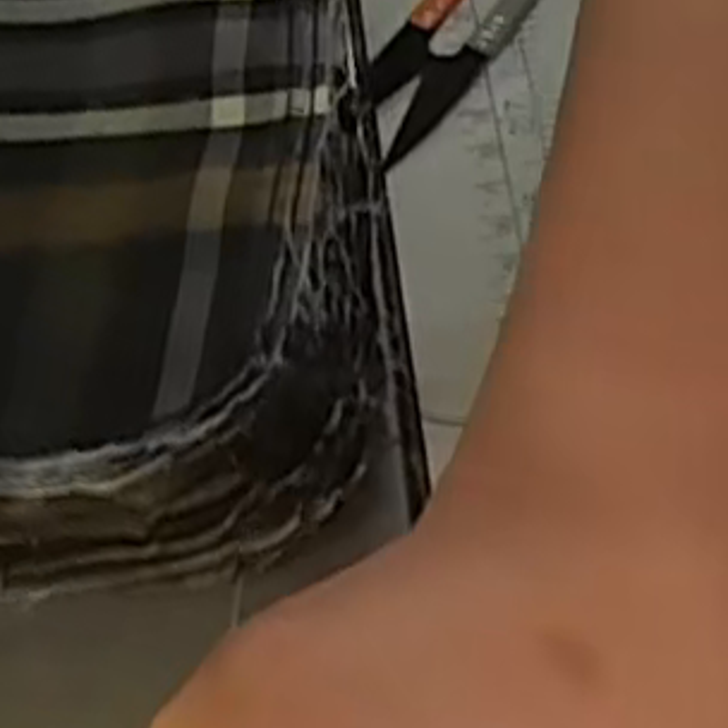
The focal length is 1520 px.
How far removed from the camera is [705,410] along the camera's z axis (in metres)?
0.222

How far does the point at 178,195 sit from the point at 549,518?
9.0 centimetres

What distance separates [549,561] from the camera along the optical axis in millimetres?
213

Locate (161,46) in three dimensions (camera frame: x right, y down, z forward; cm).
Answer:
(-3.7, -5.8, 28.1)

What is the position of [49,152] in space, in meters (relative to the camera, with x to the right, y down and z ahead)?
(-0.057, -0.039, 0.280)

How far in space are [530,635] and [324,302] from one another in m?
0.093

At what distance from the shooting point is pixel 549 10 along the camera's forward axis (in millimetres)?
331

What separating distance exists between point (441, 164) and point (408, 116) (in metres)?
0.015

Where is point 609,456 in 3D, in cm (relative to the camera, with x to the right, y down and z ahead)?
(3.6, 1.3, 21.9)

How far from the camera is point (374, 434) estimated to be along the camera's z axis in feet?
0.905

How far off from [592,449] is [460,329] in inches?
3.25

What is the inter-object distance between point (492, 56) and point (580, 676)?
0.163 metres

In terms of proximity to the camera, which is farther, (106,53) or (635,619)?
(106,53)

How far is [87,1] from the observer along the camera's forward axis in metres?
0.290

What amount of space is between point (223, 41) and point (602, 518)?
11.8cm

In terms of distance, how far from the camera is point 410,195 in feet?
1.037

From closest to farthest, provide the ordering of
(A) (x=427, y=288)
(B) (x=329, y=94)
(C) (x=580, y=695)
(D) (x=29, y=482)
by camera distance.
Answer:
1. (C) (x=580, y=695)
2. (D) (x=29, y=482)
3. (B) (x=329, y=94)
4. (A) (x=427, y=288)

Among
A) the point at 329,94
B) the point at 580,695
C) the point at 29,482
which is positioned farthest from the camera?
the point at 329,94

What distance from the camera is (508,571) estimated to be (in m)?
0.215

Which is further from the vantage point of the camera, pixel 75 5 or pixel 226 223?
pixel 75 5

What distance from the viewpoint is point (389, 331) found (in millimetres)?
294

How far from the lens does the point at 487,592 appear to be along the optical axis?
0.698 ft

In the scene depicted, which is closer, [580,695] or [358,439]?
[580,695]
